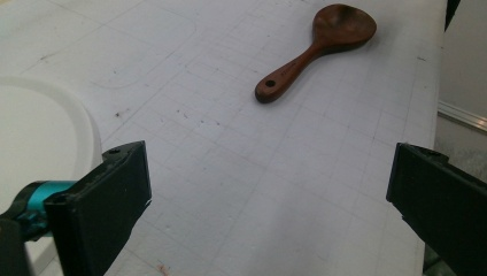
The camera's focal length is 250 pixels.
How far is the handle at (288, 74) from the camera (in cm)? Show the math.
Real size ≈ 1.9 cm
Opposite edges: (282, 65), (293, 80)
Size in pixels = √((293 - 282)² + (80 - 65)²) = 19 px
Depth = focal length × real size / size in pixels = 250 × 1.9 / 19 = 25.0 cm
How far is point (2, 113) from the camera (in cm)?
20.0
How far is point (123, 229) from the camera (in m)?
0.07
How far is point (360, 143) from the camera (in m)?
0.22
